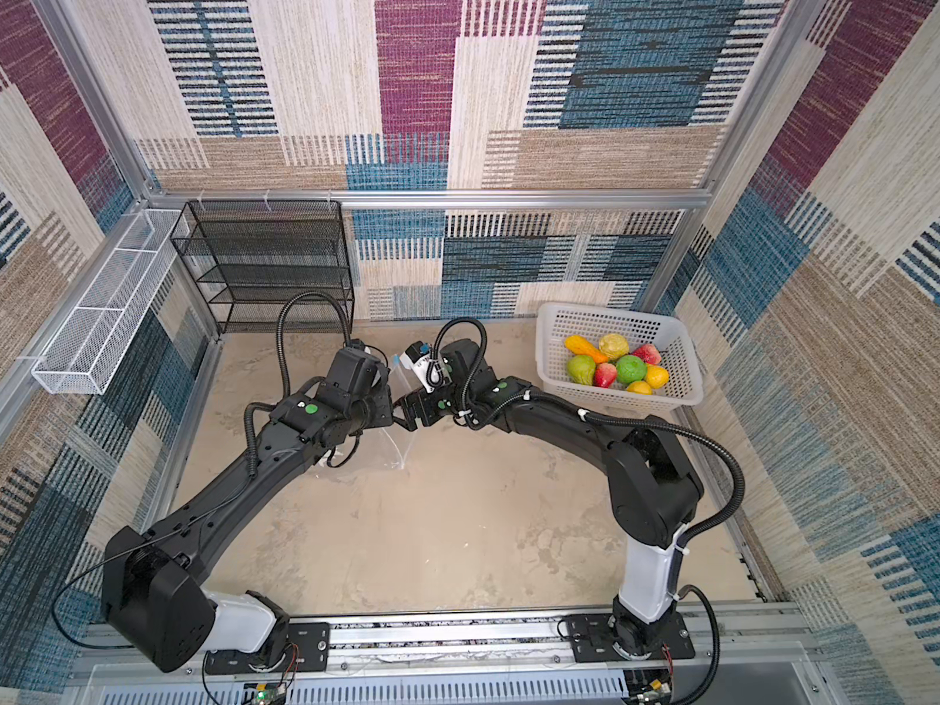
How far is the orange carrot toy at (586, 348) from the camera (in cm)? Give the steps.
Physical size ~ 11.1 cm
Endpoints: (566, 338), (607, 359)
Size in the image = sqrt((607 - 566)**2 + (359 - 338)**2) = 46 px
Focal length ~ 450 px
Distance from the camera = focal length * physical size / size in the image = 450 * 11.1 / 46 = 108.6 cm
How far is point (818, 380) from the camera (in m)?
0.72
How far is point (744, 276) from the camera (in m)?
0.88
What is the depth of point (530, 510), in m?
0.89
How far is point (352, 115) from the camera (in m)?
0.84
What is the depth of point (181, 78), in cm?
78.2
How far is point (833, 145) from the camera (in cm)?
68.6
